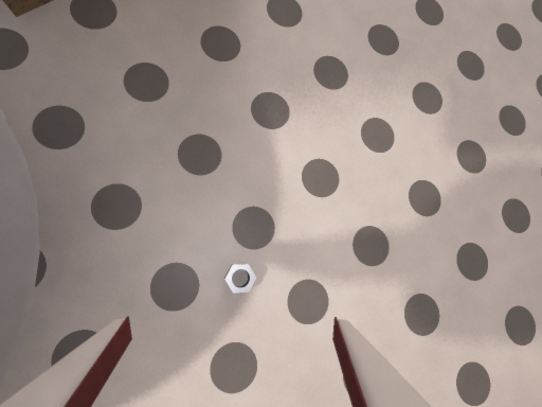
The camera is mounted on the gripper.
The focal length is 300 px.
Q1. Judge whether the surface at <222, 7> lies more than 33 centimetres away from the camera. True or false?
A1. false

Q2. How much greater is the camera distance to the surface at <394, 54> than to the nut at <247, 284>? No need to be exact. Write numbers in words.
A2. five centimetres

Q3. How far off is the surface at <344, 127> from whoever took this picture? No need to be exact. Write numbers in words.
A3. seventeen centimetres

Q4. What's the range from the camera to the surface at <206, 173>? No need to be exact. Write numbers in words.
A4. fifteen centimetres

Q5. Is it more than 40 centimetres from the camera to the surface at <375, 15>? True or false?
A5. false

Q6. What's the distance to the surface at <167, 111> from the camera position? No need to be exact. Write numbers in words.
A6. fifteen centimetres

